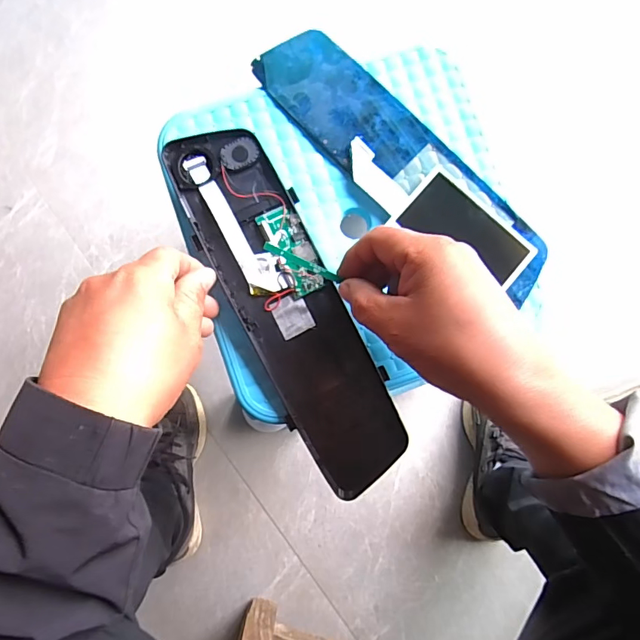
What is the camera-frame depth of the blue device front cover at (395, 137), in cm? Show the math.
Edge pixels: (273, 47), (534, 285)
Physical size across the view ~ 28.2 cm
Apparent size = sqrt((534 - 273)**2 + (285 - 47)**2) = 353 px
Focal length ~ 450 px
Distance from the camera = focal length * physical size / apparent size = 450 * 28.2 / 353 = 35.9 cm
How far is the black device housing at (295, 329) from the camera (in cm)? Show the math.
Edge pixels: (196, 136), (375, 481)
Physical size across the view ~ 29.2 cm
Apparent size = sqrt((375 - 196)**2 + (481 - 136)**2) = 389 px
Distance from the camera = focal length * physical size / apparent size = 450 * 29.2 / 389 = 33.8 cm
